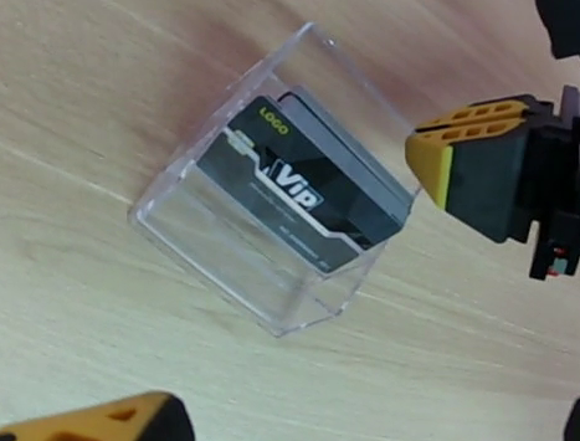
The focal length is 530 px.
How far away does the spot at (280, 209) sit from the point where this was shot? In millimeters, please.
252 mm.
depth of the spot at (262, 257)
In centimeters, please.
28.7 cm.
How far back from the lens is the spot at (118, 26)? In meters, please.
0.252 m.
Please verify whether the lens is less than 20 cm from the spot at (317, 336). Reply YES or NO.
NO.
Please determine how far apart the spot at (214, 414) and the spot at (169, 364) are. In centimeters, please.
3.7 cm.
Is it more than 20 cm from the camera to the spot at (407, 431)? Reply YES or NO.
YES.
